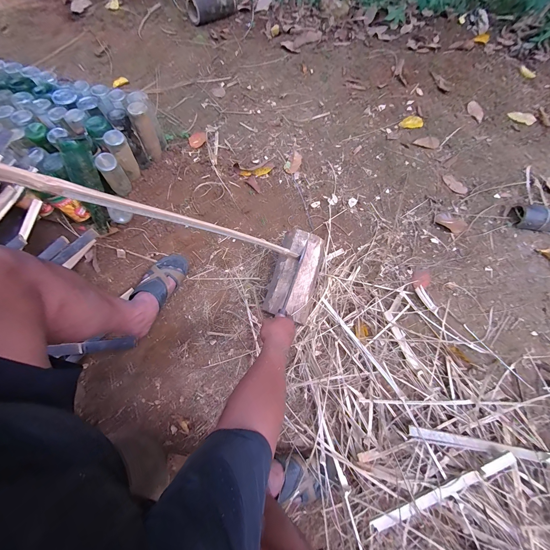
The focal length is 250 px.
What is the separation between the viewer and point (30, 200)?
2.212 ft

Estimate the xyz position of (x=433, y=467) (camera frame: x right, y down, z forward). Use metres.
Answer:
(0.404, 0.490, 0.635)

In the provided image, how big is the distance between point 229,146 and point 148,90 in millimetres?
446

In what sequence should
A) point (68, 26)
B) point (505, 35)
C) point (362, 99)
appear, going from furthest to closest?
point (505, 35) > point (68, 26) > point (362, 99)

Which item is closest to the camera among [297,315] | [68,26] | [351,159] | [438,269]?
[297,315]

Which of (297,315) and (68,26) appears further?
(68,26)

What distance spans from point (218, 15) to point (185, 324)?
62.61 inches

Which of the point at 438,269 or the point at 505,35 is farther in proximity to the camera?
the point at 505,35

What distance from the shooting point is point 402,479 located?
2.044 ft

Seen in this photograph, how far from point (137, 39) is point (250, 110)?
70.6cm

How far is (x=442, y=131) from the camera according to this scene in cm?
107.7

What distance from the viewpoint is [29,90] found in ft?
2.54

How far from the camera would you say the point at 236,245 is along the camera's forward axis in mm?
862

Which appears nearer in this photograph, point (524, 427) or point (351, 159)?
point (524, 427)

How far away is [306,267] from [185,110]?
2.930 ft

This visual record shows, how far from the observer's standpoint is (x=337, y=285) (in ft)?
2.61

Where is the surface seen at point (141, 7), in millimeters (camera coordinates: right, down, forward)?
(-698, -1395, 1304)

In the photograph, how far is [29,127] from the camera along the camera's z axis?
731 mm

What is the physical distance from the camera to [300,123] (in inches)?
42.29

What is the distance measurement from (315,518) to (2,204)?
3.634 ft

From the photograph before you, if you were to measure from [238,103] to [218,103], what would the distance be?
0.289ft

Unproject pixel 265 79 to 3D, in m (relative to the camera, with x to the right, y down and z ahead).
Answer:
(-0.043, -0.901, 1.153)

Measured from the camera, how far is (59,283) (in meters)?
0.43
